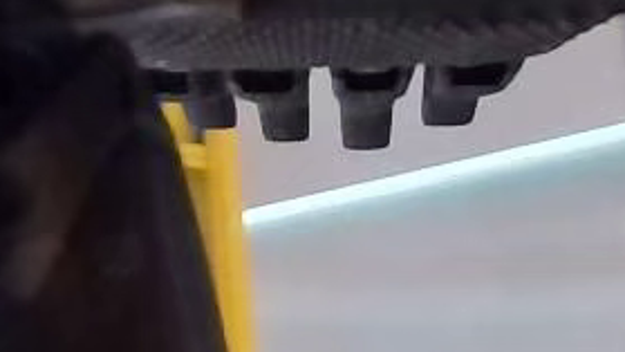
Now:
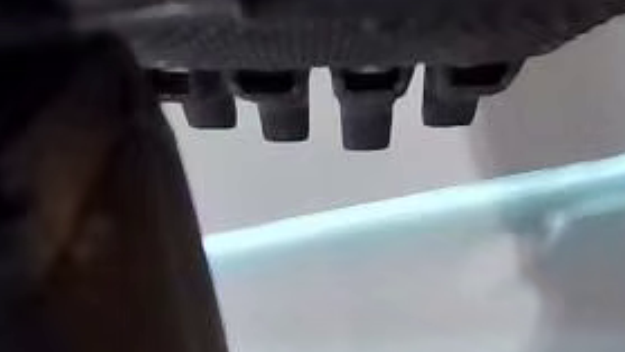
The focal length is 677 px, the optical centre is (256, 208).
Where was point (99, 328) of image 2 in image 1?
on the gripper
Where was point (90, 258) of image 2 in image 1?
on the gripper
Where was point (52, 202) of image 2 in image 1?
on the gripper
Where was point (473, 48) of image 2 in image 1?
on the gripper
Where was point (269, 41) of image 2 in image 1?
on the gripper
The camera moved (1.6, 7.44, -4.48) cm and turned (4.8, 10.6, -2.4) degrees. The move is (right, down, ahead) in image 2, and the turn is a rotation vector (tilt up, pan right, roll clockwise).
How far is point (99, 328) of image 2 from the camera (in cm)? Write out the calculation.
Same point in image 1: it moves with the camera, so can't triangulate
Depth ≈ 6.9 cm
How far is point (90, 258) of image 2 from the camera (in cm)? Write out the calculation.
Same point in image 1: it moves with the camera, so can't triangulate
Depth ≈ 6.6 cm
